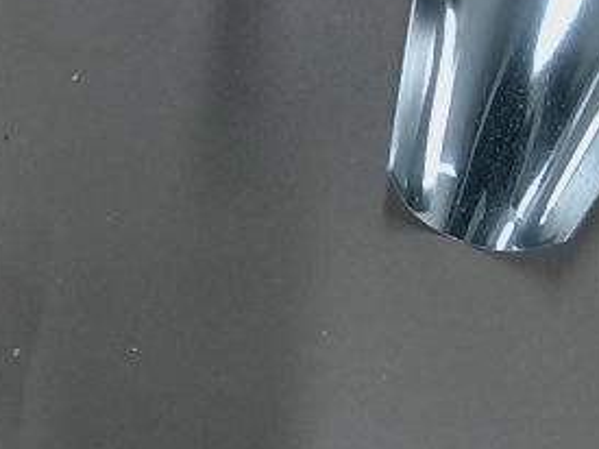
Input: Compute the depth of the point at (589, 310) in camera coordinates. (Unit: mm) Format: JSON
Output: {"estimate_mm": 366}
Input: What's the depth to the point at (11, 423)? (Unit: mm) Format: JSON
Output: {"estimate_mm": 377}
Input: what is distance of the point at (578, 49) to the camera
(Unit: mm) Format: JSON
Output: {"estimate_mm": 344}
